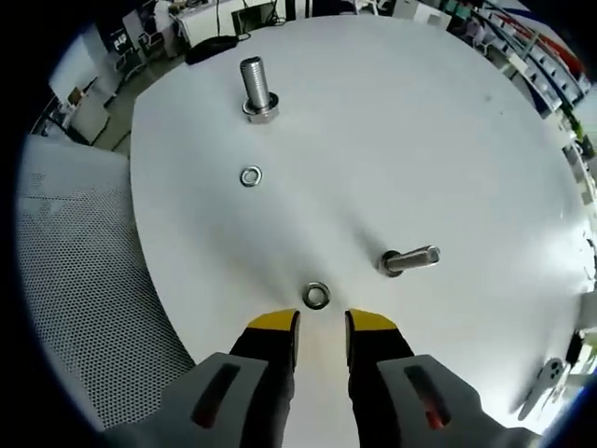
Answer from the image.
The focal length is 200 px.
Give your best guess for how wide the small washer seen at <318, 287> is.
A: 0.02 m
B: 0.07 m
C: 0.15 m
D: 0.04 m
A

